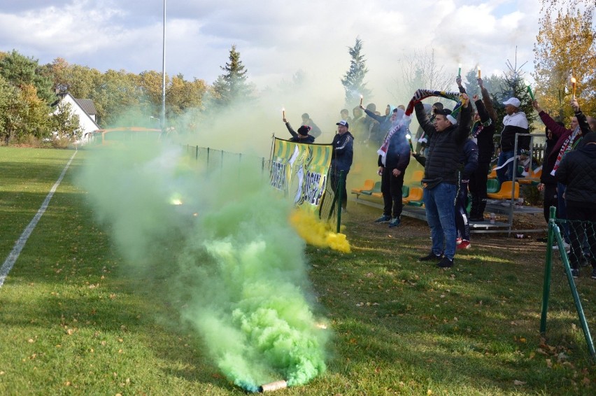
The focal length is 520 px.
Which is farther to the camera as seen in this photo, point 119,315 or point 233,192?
point 233,192

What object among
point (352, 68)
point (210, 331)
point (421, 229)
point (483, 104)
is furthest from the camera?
point (352, 68)

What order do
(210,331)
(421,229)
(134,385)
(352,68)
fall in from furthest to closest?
(352,68)
(421,229)
(210,331)
(134,385)

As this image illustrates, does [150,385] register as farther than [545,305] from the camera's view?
No

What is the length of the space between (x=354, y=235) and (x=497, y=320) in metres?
4.40

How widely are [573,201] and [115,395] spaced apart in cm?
584

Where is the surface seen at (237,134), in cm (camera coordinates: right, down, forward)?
(-266, -278, 2278)

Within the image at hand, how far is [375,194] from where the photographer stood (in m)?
12.3

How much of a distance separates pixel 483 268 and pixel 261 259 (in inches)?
133

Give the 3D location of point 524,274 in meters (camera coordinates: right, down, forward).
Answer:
(3.09, 1.05, 7.09)

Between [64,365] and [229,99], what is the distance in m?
43.1

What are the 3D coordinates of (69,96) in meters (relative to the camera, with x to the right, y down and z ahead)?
(-29.91, -13.33, 67.94)

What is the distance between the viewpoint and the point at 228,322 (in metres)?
4.52

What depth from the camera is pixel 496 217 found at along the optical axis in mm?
11828

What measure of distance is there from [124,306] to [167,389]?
6.05 feet

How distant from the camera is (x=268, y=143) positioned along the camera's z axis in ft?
71.3

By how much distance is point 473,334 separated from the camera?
191 inches

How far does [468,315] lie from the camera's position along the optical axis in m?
5.37

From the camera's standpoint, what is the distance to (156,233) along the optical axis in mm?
8969

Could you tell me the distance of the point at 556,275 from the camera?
7043mm

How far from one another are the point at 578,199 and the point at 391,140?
4.10 metres

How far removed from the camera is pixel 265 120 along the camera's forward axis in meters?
22.9
